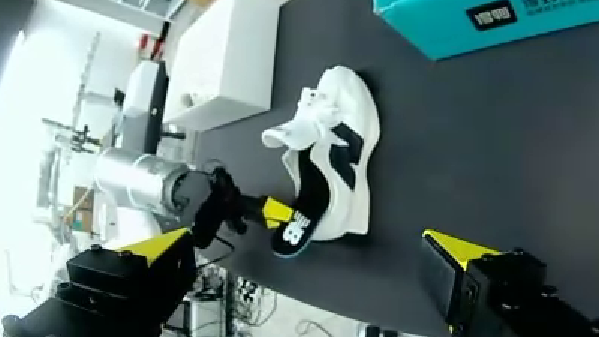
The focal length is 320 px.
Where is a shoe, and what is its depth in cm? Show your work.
Location: (331, 134)
Edge pixels: (316, 89), (331, 238)
Span in pixels = √((331 - 316)² + (238 - 89)²) = 150 px
Actual span ≈ 23.5 cm
Distance = focal length · actual span / span in pixels = 320 · 23.5 / 150 = 50.1 cm
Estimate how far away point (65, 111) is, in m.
3.641
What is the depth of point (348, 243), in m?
0.498
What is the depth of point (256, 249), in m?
0.669
